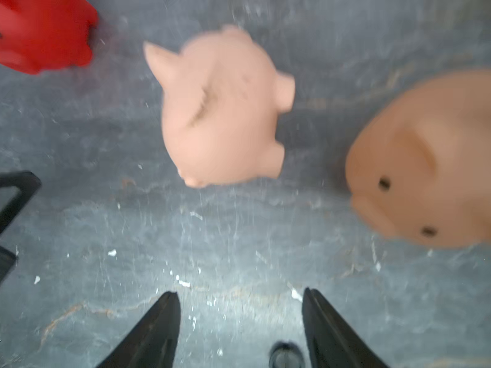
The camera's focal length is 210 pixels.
The true width of the peach-tan piggy bank at 227,93 is 0.099 m.
Measured point to point, the peach-tan piggy bank at 227,93 and the red piggy bank at 35,33 are 0.227 m apart.
Of the red piggy bank at 35,33 and the peach-tan piggy bank at 227,93, the one with the larger depth is the red piggy bank.
